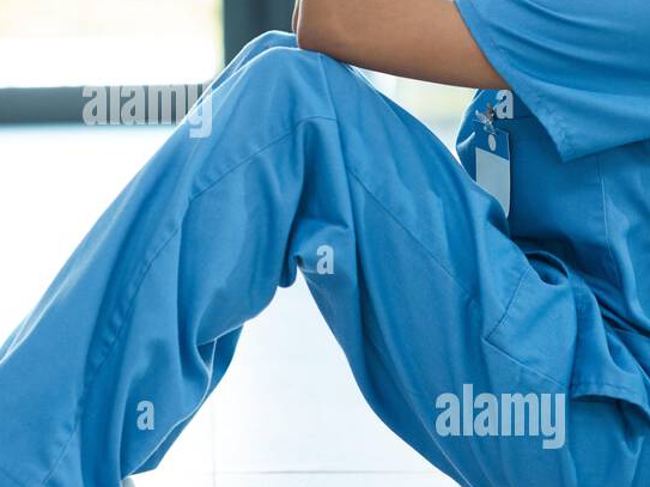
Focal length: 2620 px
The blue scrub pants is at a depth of 2.01m.
